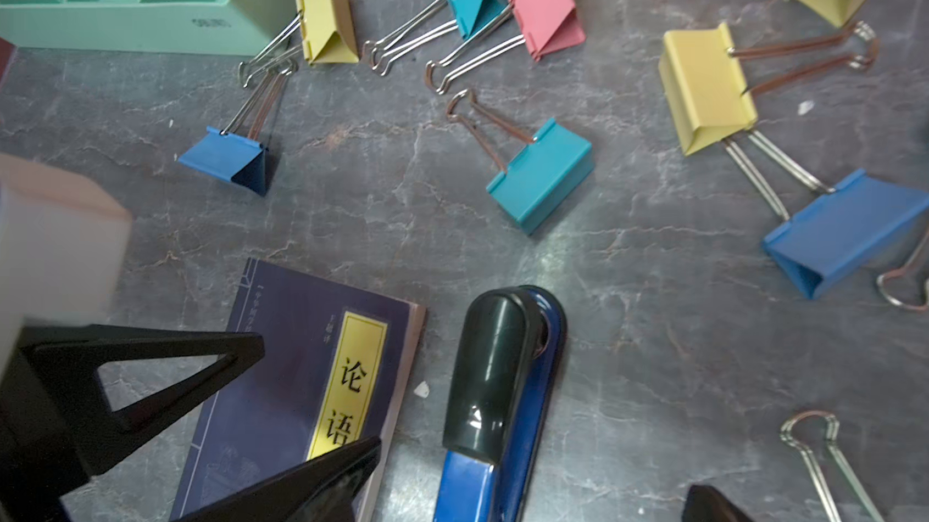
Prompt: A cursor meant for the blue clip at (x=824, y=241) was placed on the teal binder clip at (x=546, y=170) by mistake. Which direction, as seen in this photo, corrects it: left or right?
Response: right

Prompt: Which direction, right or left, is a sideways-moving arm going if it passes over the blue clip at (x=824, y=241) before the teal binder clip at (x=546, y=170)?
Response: left

